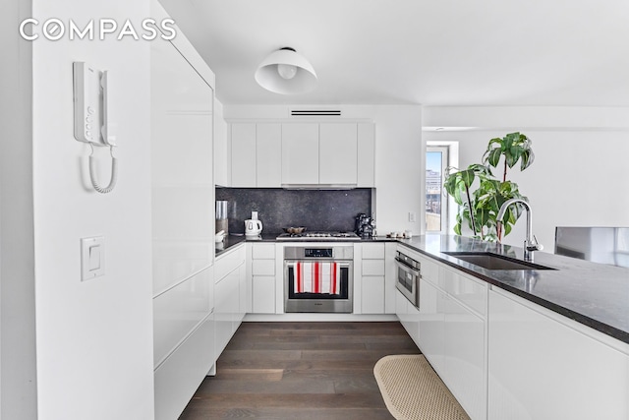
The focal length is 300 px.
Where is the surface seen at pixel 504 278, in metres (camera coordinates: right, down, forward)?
(0.89, 0.32, 1.42)

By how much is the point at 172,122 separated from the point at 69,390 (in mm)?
1160

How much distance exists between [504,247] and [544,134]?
8.81 ft

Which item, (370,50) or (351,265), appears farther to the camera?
(351,265)

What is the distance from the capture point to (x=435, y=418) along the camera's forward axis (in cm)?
183

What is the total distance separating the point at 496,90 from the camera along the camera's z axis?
338cm

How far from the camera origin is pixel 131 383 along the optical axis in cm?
102

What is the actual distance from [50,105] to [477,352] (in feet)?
6.41

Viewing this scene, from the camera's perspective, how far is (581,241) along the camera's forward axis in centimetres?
394

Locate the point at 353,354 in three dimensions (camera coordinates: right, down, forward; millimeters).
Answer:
(334, 1243, 2613)

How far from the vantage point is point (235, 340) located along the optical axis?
2912 mm

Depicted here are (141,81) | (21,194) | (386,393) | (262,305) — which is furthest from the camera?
(262,305)

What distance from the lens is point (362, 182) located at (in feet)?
12.1

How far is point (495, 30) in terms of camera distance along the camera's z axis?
2.21 m

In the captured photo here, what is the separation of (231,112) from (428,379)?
11.4 feet

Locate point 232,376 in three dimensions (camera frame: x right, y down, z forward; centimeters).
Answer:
(-62, 125, 229)

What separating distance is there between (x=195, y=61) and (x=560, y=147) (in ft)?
15.4

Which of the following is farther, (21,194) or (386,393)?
(386,393)

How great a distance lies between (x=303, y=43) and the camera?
236 centimetres

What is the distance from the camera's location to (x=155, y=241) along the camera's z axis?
1320mm

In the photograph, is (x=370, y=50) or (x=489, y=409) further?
(x=370, y=50)

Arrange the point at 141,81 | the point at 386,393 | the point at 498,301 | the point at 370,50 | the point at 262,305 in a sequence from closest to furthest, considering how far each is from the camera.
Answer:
the point at 141,81
the point at 498,301
the point at 386,393
the point at 370,50
the point at 262,305

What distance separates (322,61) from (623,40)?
2.35 meters
